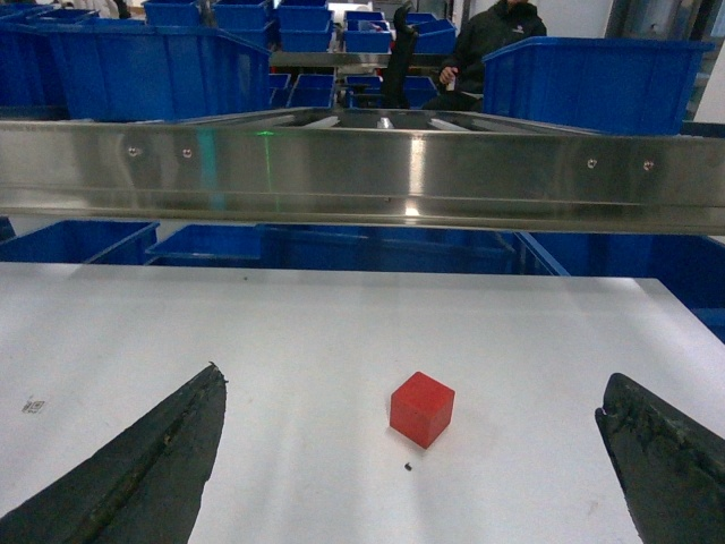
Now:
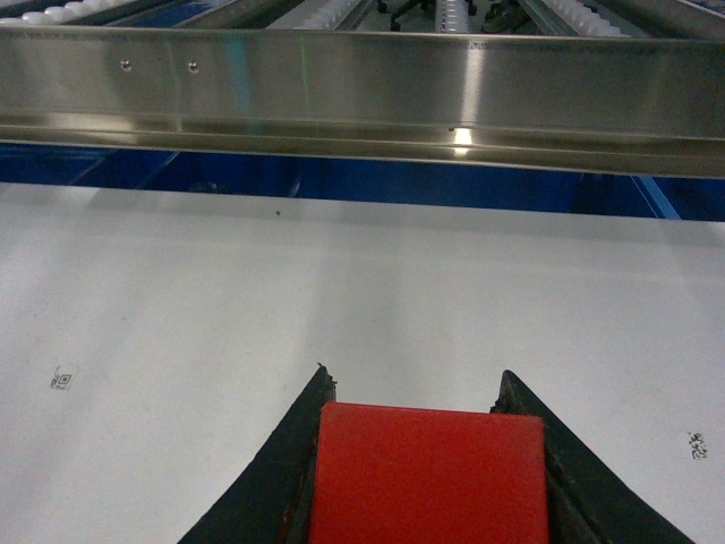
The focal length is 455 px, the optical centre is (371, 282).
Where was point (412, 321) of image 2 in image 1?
[363, 349]
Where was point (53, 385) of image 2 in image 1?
[25, 410]
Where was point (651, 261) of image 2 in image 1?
[557, 304]
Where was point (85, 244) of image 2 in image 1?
[66, 304]
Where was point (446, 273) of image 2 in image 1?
[391, 316]
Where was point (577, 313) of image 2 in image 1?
[500, 339]
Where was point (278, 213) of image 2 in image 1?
[245, 279]
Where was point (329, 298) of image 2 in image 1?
[290, 336]
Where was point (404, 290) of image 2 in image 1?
[356, 328]
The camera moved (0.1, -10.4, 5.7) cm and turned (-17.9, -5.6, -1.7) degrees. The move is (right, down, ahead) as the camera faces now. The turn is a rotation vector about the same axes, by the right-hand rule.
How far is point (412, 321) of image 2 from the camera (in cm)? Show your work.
Match in image 1: (363, 349)
Lens distortion: small
Corrected for the turn = (363, 349) rotated by (17.9, 5.6, 1.7) degrees = (408, 206)
Parallax in y = 206 − 321 = -115 px
Pixels from centre = 206 − 282 = -76 px
Depth = (focal length × move down − pixels from centre × move ahead) ÷ parallax = (455 × (-10.4) − (-76) × 5.7) ÷ (-115) = (-4732 − (-433.2)) ÷ (-115) = -4298.8 ÷ (-115) = 37.4 cm
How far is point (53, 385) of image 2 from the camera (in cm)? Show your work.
Match in image 1: (25, 410)
Lens distortion: small
Corrected for the turn = (25, 410) rotated by (17.9, 5.6, 1.7) degrees = (99, 253)
Parallax in y = 253 − 385 = -132 px
Pixels from centre = 253 − 282 = -29 px
Depth = (focal length × move down − pixels from centre × move ahead) ÷ parallax = (455 × (-10.4) − (-29) × 5.7) ÷ (-132) = (-4732 − (-165.3)) ÷ (-132) = -4566.7 ÷ (-132) = 34.6 cm
